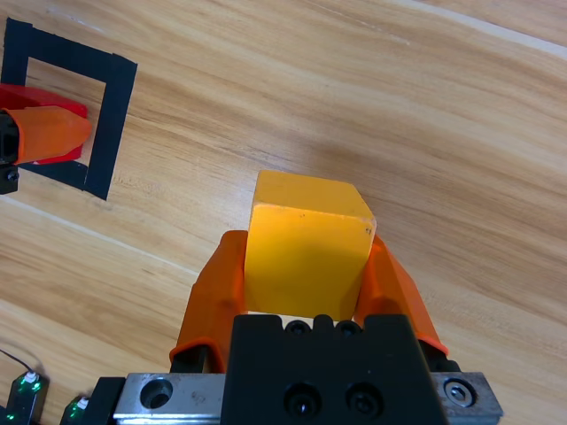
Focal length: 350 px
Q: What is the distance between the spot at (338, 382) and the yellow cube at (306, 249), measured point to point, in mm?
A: Around 56 mm, point to point.
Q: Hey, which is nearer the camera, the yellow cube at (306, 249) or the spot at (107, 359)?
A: It's the yellow cube at (306, 249).
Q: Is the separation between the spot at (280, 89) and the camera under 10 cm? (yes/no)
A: no
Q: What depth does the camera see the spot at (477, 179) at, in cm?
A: Maybe 22.1 cm.
